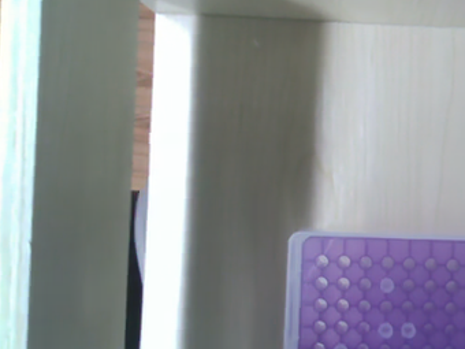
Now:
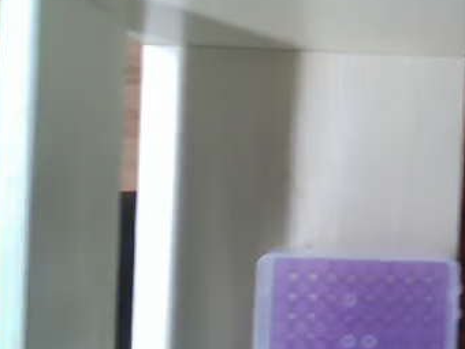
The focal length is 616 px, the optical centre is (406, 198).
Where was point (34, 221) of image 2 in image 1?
[43, 186]
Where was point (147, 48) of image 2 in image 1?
[158, 18]
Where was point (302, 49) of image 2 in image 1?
[328, 20]
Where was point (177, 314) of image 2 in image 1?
[190, 306]
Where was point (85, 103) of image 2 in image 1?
[98, 63]
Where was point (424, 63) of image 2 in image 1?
[459, 36]
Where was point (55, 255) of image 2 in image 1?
[64, 228]
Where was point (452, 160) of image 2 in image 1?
out of view
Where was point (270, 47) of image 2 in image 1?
[293, 17]
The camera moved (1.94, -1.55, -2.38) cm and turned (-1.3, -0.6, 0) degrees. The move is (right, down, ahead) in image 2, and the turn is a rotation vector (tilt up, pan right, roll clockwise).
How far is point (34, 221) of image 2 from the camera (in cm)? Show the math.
Same point in image 1: (43, 186)
Lens distortion: small
Corrected for the turn = (43, 186) rotated by (1.3, 0.6, 0) degrees = (51, 172)
Shift in y = 172 − 221 = -49 px
Pixels from centre = 172 − 198 = -26 px
Depth = (focal length × move down − pixels from centre × move ahead) / shift = (616 × (-1.55) − (-26) × (-2.38)) / (-49) = (-954.8 − 61.88) / (-49) = -1016.68 / (-49) = 20.7 cm
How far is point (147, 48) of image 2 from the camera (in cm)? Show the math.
Same point in image 1: (158, 18)
Lens distortion: small
Corrected for the turn = (158, 18) rotated by (1.3, 0.6, 0) degrees = (164, 4)
Shift in y = 4 − 48 = -44 px
Pixels from centre = 4 − 198 = -194 px
Depth = (focal length × move down − pixels from centre × move ahead) / shift = (616 × (-1.55) − (-194) × (-2.38)) / (-44) = (-954.8 − 461.72) / (-44) = -1416.52 / (-44) = 32.2 cm
